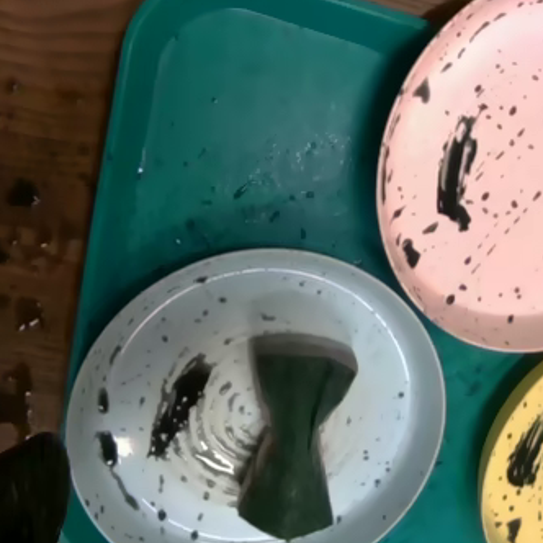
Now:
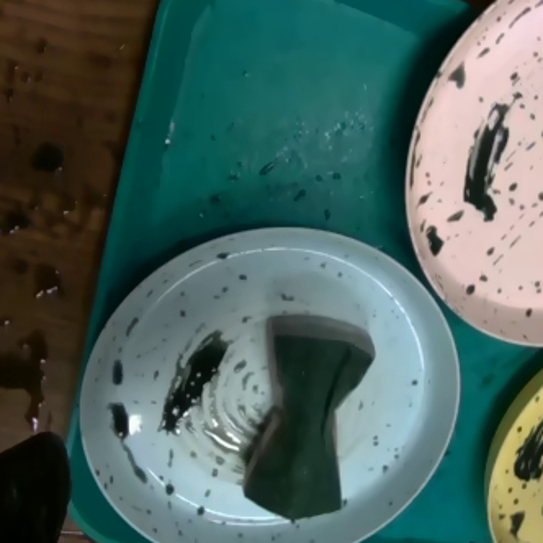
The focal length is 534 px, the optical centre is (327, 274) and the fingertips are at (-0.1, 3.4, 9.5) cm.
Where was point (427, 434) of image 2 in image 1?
[416, 445]
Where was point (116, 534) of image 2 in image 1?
out of view
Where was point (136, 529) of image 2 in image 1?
out of view
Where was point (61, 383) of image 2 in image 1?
[47, 415]
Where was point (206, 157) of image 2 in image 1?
[180, 184]
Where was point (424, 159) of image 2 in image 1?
[395, 174]
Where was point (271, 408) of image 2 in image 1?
[263, 428]
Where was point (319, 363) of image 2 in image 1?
[301, 381]
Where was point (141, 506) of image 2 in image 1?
[133, 533]
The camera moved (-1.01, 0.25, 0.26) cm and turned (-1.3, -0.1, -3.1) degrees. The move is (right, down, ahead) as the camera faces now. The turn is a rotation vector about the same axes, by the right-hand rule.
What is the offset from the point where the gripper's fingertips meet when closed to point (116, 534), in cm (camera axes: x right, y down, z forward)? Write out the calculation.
In image 1: out of view, so can't triangulate
Estimated depth ≈ 27.2 cm
Right of the camera ≈ -10.8 cm
Down from the camera ≈ 13.4 cm
Offset = (right, down, depth) − fingertips = (-10.8, 13.4, 27.2) − (-0.1, 3.4, 9.5) = (-10.7, 10.0, 17.7) cm
Between the fingers? no
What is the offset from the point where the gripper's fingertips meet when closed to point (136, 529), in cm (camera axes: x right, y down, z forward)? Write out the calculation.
In image 1: out of view, so can't triangulate
Estimated depth ≈ 26.3 cm
Right of the camera ≈ -9.5 cm
Down from the camera ≈ 12.7 cm
Offset = (right, down, depth) − fingertips = (-9.5, 12.7, 26.3) − (-0.1, 3.4, 9.5) = (-9.4, 9.3, 16.8) cm
Between the fingers? no
